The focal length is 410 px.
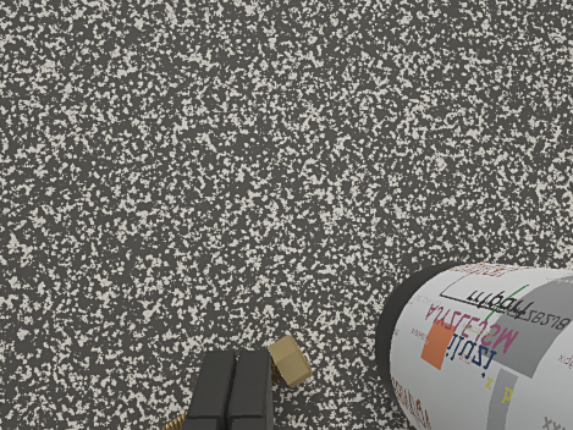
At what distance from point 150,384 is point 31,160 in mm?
78

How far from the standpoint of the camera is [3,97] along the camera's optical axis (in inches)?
5.00

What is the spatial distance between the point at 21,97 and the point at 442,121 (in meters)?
0.136

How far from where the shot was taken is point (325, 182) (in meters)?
0.134

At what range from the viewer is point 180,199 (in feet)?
0.424

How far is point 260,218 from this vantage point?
0.430ft

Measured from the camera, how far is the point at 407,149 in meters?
0.137

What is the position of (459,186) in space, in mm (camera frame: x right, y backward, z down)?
(59, -137, -10)

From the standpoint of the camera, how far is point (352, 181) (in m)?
0.134

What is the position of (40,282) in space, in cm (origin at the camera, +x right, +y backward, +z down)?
(-7.4, -12.4, 2.1)

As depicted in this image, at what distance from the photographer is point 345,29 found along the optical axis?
138mm

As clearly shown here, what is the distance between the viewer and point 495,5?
0.143 m

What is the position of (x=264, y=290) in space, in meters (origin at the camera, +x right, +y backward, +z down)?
(-0.007, -0.129, 0.024)

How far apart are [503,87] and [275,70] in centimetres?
7.9

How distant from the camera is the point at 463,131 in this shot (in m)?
0.139
